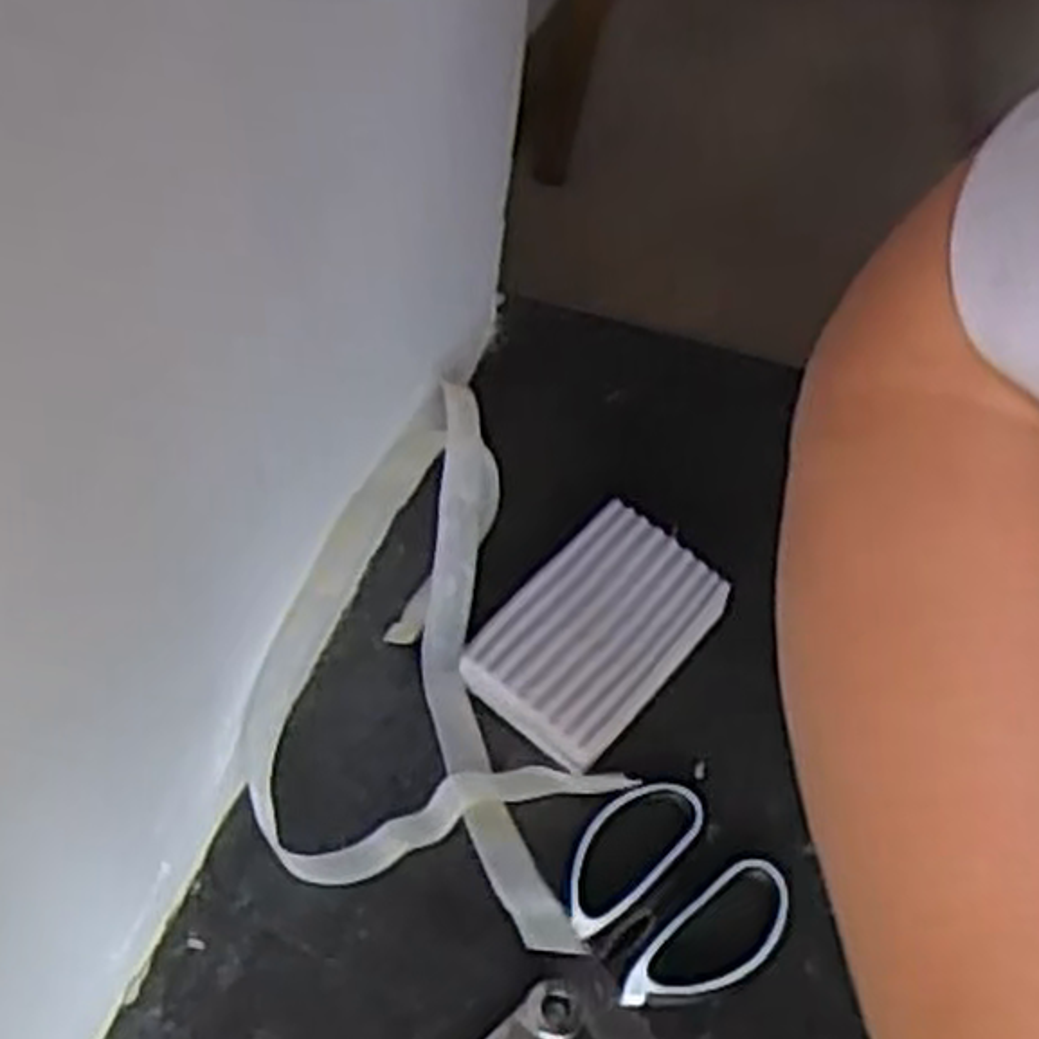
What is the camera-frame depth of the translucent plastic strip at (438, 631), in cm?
58.1
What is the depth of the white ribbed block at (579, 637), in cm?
60.6
